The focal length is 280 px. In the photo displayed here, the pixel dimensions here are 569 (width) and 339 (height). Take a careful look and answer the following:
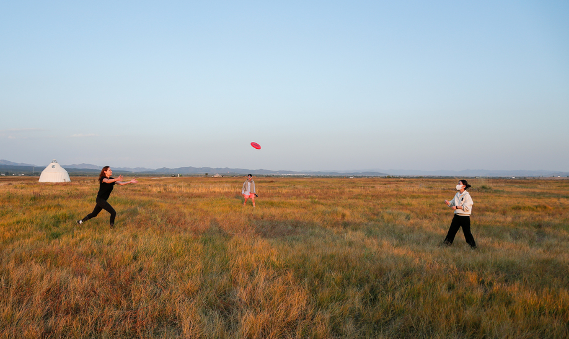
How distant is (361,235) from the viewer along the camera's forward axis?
936 centimetres

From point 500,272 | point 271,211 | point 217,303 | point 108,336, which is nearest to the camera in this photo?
point 108,336

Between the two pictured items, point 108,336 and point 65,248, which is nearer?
point 108,336

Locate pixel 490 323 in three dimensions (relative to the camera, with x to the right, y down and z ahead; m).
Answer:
(2.55, 1.92, 3.53)

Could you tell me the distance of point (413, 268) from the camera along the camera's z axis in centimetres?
560

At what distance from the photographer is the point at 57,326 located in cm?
324

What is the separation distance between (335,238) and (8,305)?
7528mm

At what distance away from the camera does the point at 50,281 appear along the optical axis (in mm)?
4239

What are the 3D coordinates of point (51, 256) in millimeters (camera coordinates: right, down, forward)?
(-4486, 1686, 5393)

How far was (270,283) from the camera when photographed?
4500 millimetres

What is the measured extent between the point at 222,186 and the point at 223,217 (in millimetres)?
26374

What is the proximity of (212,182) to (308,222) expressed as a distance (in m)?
49.7

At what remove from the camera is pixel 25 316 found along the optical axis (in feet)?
10.9

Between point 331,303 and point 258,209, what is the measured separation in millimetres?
12216

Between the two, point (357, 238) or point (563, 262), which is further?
point (357, 238)

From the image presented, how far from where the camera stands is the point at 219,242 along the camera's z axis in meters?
7.38

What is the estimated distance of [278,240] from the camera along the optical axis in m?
8.55

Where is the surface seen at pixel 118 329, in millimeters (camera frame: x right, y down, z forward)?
(-1956, 1882, 3306)

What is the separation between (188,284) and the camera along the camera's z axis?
173 inches

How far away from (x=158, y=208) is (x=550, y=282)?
47.1 feet

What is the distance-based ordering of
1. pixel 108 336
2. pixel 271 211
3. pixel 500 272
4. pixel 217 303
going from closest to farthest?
1. pixel 108 336
2. pixel 217 303
3. pixel 500 272
4. pixel 271 211

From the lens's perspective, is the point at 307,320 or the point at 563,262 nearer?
the point at 307,320

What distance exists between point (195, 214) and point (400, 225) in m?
9.04
